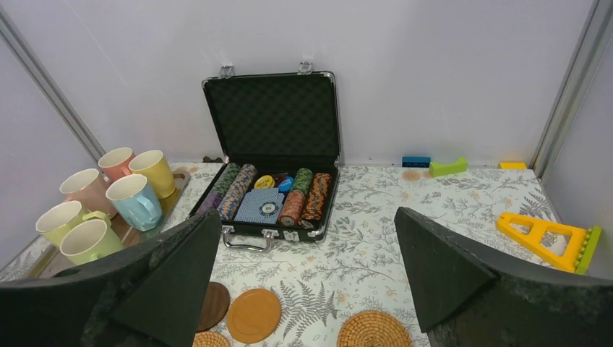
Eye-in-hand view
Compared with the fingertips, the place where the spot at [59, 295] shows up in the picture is lower.
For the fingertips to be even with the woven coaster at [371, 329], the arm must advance 0.04 meters.
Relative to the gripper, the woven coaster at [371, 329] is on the right.
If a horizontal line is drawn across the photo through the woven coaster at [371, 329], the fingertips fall above it.
